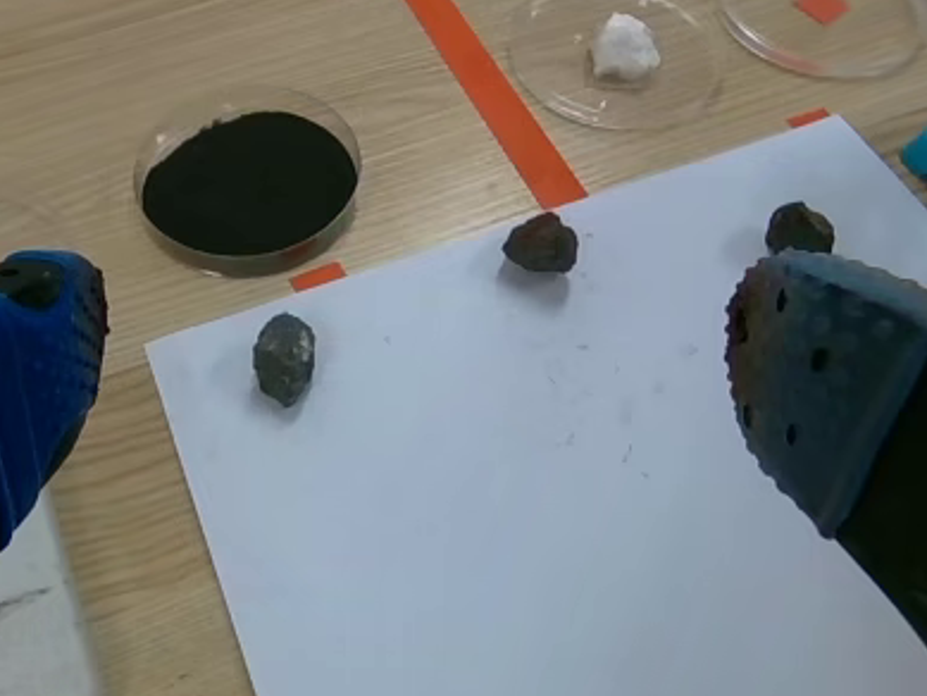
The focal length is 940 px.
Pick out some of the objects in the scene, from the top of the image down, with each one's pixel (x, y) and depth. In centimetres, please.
1. white chunk: [625, 48], 39.6 cm
2. black powder: [253, 182], 37.1 cm
3. petri dish: [244, 182], 37.1 cm
4. dark rock: [794, 225], 33.5 cm
5. dark rock: [546, 244], 33.5 cm
6. dark rock: [284, 349], 30.8 cm

